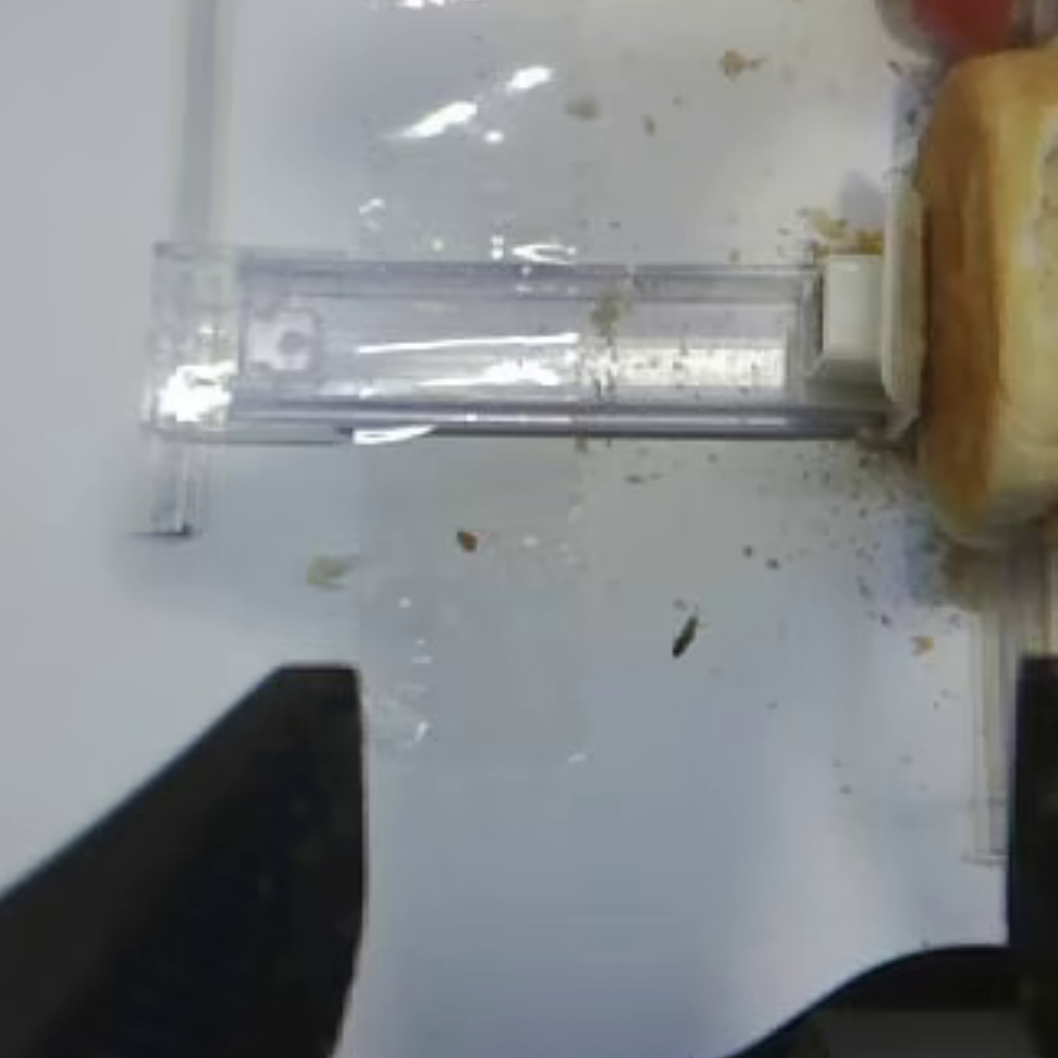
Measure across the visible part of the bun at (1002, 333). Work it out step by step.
Actual size ≈ 8.0 cm
Opposite edges: (1000, 57), (1005, 540)
Apparent size = √((1005 − 1000)² + (540 − 57)²) = 483 px
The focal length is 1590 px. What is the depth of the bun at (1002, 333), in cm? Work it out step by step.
Depth = focal length × actual size ÷ apparent size = 1590 × 8.0 ÷ 483 = 26.3 cm
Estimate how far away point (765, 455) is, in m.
0.325
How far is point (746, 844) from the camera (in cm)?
31.3
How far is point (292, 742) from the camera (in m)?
0.101
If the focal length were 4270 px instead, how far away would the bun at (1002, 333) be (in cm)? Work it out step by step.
Depth = focal length × actual size ÷ apparent size = 4270 × 8.0 ÷ 483 = 70.7 cm
